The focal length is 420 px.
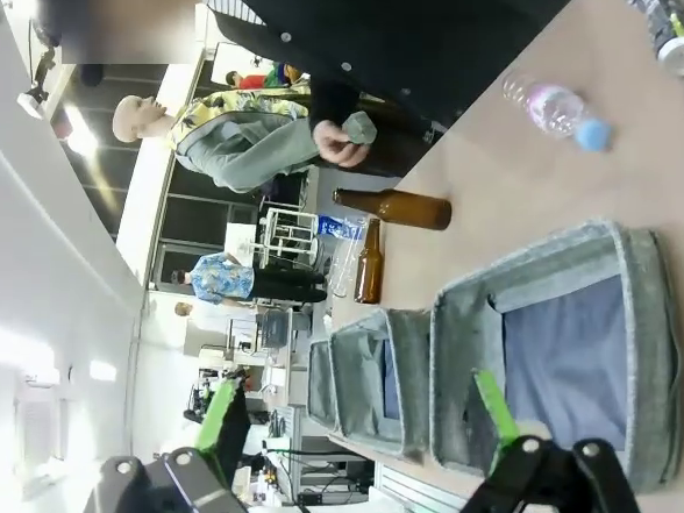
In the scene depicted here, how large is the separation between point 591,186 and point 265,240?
4690 millimetres

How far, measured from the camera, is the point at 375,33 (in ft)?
1.773

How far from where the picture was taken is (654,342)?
237 mm

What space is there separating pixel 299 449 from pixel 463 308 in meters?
2.114

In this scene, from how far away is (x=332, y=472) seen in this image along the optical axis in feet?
8.219

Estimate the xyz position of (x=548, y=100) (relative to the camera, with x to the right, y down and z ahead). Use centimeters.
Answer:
(21.7, -16.5, 38.5)

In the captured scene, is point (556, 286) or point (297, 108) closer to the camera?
point (556, 286)

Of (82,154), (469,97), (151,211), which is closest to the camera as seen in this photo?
(469,97)

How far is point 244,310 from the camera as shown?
15.600 feet

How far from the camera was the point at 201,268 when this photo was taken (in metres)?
4.263

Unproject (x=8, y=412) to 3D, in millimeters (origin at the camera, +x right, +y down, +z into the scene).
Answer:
(-2178, 999, 1974)

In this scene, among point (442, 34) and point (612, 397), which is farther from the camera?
point (442, 34)

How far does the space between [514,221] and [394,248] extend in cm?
39.4

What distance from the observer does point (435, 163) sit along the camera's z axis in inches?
29.40

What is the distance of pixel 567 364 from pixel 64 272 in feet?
11.963

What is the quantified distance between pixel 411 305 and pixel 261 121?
0.857 m

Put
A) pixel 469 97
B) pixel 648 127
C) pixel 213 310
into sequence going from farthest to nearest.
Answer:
pixel 213 310 > pixel 469 97 > pixel 648 127

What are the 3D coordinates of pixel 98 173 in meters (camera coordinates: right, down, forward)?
(-2.684, -0.918, 4.029)

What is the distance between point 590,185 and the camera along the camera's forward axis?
38.2cm

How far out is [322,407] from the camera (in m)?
1.121

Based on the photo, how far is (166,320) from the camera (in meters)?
5.616

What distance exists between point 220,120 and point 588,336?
1.233 m

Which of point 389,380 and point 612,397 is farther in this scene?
point 389,380
